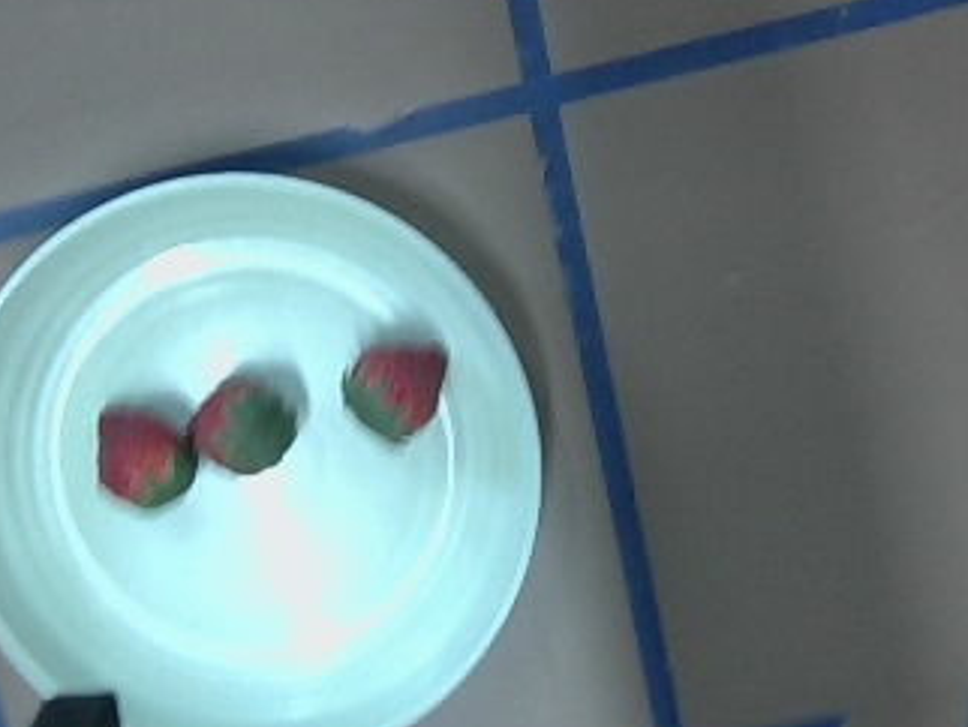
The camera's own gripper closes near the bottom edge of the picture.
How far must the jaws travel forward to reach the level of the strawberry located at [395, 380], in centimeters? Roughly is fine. 29
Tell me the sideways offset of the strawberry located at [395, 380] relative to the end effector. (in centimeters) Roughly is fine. 3 to the left
